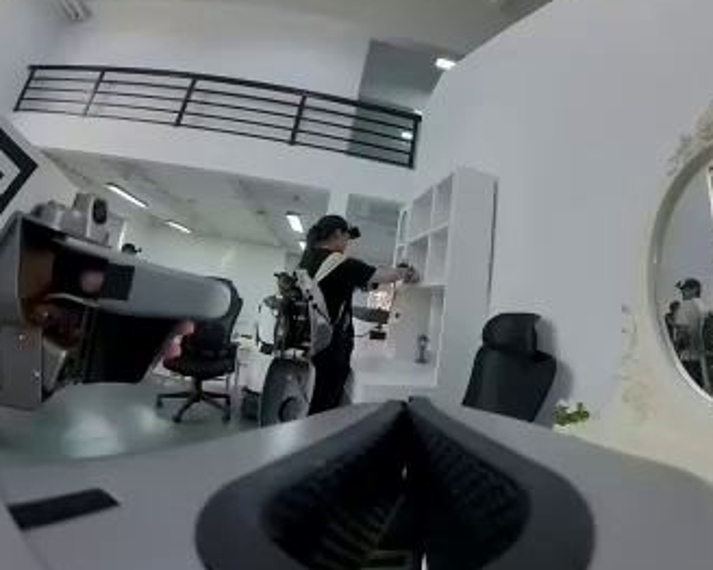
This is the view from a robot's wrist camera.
Work out how far the point at 390,349 is from the camera's viewpoint. (in feet) Roughly is fine.
8 ft
Checking: how far is the point at 277,38 from the point at 344,96, in feet? Roughly is fine.
5 ft
camera to the point at 344,96 distance pls
(in feet) Roughly is fine.
15 ft
Please determine whether the point at 383,209 is closer to the camera than the point at 601,277.
no
